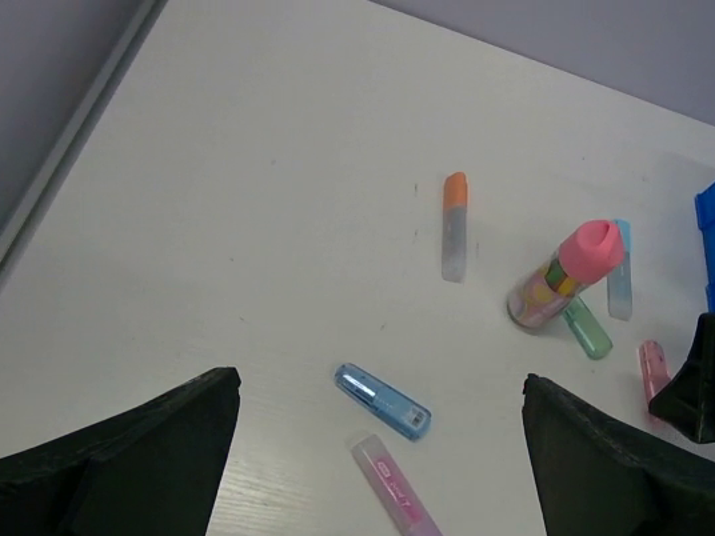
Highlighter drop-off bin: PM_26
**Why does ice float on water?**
Ice floats because it is less dense than liquid water.

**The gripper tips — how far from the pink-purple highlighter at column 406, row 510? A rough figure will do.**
263 millimeters

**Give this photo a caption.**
Several colourful highlighter-like pens lie scattered on a pale tabletop.

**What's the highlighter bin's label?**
The highlighter drop-off bin is labelled PM_26.

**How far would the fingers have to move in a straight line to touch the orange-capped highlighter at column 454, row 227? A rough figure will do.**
376 millimeters

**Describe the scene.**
A pale, flat surface holds a scattering of pen-like items in several colours, along with an upright bottle-like container. Dark gripper fingers reach in from the bottom, and part of a blue object shows at the right edge.

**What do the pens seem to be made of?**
They seem to be made of plastic.

